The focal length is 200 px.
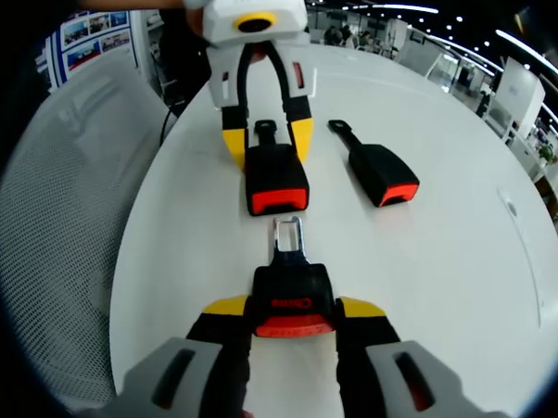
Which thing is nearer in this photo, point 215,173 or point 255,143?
point 215,173

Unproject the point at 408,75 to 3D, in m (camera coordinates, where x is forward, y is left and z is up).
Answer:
(0.650, -0.639, 0.679)

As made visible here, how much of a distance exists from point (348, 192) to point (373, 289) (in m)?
0.094

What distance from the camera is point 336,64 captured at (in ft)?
1.796

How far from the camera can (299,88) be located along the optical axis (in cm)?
15.1

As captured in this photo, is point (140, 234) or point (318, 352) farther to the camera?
point (140, 234)

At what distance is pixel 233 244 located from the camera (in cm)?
15.0

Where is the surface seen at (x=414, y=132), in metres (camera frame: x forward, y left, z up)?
(0.264, -0.236, 0.137)

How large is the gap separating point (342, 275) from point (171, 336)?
13.5 centimetres

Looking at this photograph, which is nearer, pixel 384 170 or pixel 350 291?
pixel 350 291

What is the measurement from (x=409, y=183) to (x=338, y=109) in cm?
20.3

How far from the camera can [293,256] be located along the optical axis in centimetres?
12.9

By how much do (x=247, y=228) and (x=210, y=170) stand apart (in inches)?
3.43

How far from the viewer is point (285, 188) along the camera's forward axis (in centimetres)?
14.6

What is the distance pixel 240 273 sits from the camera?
135 millimetres

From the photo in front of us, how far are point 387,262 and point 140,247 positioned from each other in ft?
0.709

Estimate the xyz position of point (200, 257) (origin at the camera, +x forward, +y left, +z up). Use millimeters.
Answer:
(143, 62, -38)

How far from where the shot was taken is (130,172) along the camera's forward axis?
0.204 m

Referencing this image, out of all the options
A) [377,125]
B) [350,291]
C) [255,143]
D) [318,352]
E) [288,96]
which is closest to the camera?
[318,352]

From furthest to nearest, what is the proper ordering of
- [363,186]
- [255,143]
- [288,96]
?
[255,143], [363,186], [288,96]

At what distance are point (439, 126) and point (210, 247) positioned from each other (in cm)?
49.2

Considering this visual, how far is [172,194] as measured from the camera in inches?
7.17

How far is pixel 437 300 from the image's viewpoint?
0.111 m
